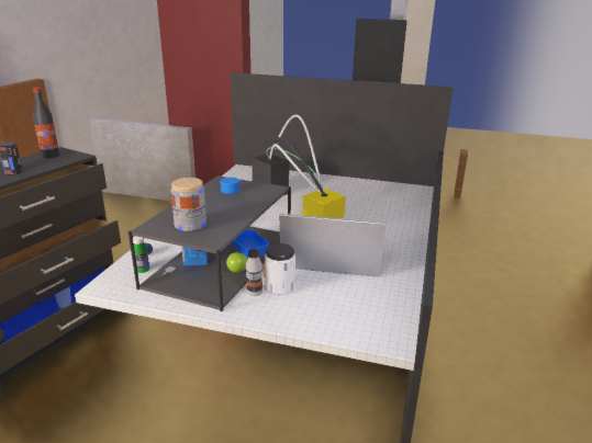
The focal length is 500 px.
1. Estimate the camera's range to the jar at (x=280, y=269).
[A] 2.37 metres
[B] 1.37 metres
[B] 1.37 metres
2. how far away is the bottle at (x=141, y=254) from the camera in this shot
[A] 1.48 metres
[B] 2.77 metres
[A] 1.48 metres
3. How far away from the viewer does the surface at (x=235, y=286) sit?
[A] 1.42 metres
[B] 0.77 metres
[A] 1.42 metres
